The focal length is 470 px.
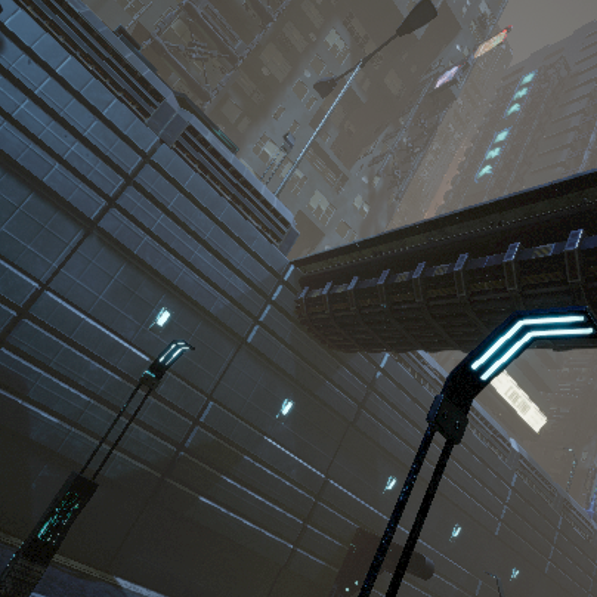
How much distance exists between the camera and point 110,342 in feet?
45.7

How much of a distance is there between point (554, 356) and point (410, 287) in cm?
4540

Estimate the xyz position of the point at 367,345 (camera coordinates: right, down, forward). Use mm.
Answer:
(2441, 1738, 16747)

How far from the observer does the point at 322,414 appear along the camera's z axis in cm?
1839

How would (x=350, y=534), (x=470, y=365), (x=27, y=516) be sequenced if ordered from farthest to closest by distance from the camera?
(x=350, y=534) > (x=27, y=516) > (x=470, y=365)

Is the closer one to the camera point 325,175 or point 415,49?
point 325,175

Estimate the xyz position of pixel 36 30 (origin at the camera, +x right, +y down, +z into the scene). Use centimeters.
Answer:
(-723, -727, 1389)

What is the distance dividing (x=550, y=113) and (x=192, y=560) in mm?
68049

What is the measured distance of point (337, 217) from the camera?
38.7m

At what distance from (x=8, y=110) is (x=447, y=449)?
47.4 feet

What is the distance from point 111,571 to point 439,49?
1926 inches

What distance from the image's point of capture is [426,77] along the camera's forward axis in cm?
4422

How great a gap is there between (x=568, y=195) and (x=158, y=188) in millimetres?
11387

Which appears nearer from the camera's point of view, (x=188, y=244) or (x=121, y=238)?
(x=121, y=238)

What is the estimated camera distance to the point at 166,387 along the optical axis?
14.7 metres

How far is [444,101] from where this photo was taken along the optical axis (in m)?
44.9

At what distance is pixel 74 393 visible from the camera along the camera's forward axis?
13.2 meters

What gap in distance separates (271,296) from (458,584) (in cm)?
1717

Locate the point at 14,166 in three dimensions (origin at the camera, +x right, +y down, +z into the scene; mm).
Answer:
(-7740, -3506, 13305)

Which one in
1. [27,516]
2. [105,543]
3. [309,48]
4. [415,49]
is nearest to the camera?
[27,516]

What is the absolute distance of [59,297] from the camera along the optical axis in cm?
1370

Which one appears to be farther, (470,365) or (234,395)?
(234,395)

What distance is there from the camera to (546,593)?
2649 centimetres
